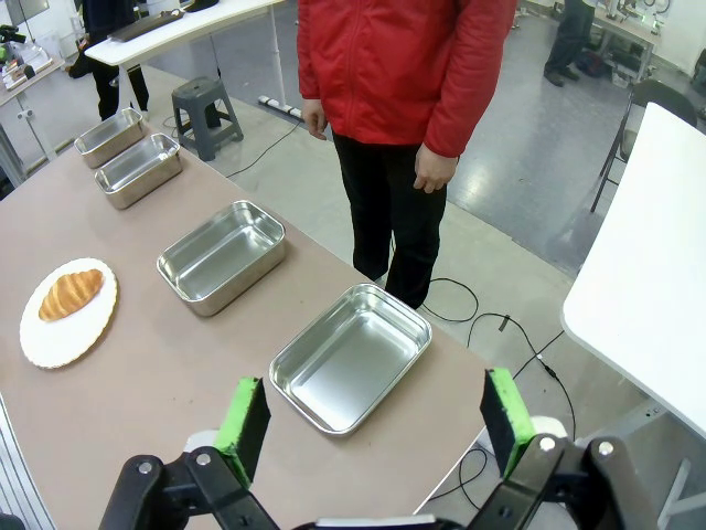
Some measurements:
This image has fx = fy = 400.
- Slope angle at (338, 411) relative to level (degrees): 3°
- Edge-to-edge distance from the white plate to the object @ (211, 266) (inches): 3.8 in
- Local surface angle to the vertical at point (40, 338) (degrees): 86°
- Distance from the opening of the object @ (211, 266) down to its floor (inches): 1.9 in
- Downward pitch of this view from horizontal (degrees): 51°
